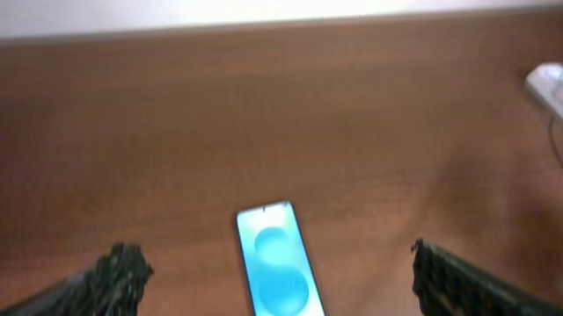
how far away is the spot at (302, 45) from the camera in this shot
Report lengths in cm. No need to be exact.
55 centimetres.
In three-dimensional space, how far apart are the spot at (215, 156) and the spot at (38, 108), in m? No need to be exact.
0.29 metres.
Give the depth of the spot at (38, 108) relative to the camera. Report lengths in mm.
431 millimetres.
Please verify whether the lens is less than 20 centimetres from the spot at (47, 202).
Nope.
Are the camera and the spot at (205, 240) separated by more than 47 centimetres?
Nope.
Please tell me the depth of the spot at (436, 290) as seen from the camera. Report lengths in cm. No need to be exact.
8 centimetres.
